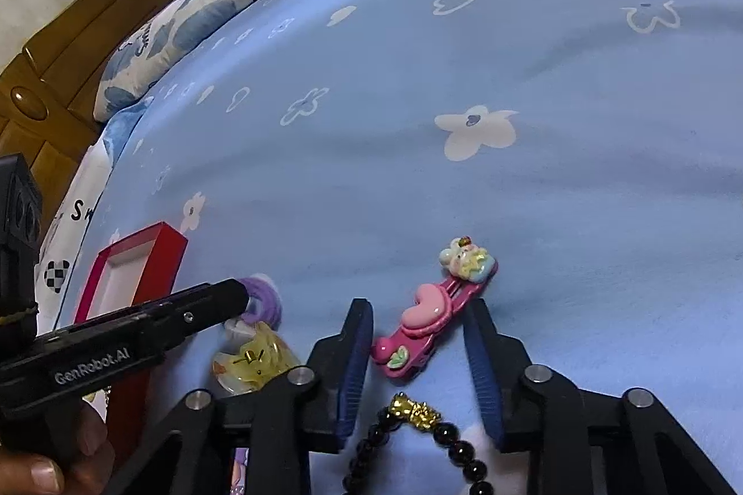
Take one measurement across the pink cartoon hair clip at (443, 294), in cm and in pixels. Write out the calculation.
Actual span: about 5.6 cm
Endpoints: (385, 373), (480, 247)
Apparent span = sqrt((480 - 385)^2 + (373 - 247)^2) = 158 px
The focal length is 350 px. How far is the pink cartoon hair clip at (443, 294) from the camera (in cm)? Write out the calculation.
Distance from the camera = focal length * actual span / apparent span = 350 * 5.6 / 158 = 12.4 cm
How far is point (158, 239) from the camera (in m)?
0.214
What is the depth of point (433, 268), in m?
0.134
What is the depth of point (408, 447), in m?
0.101
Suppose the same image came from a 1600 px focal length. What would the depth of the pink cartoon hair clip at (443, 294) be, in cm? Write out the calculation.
Distance from the camera = focal length * actual span / apparent span = 1600 * 5.6 / 158 = 56.7 cm
